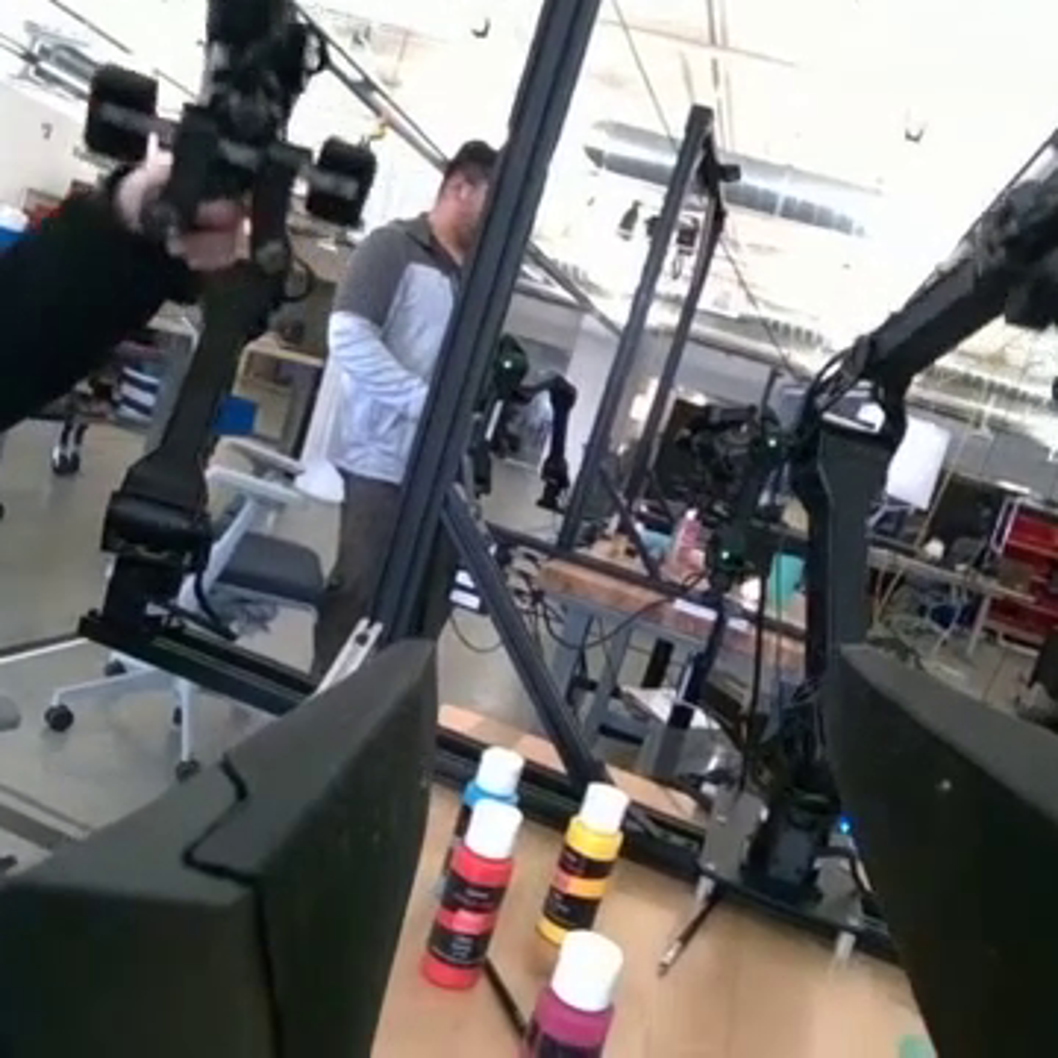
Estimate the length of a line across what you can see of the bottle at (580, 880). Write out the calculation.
True size ≈ 10.0 cm
Edge pixels: (562, 939), (610, 784)
Size in the image = √((610 − 562)² + (939 − 784)²) = 162 px
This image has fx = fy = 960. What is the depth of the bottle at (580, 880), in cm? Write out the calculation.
Distance = focal length × true size ÷ size in the image = 960 × 10.0 ÷ 162 = 59.3 cm
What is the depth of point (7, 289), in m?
0.57
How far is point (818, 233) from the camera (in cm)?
491.9
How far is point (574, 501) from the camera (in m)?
2.33
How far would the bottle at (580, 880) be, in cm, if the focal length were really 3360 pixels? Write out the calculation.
Distance = focal length × true size ÷ size in the image = 3360 × 10.0 ÷ 162 = 207.4 cm
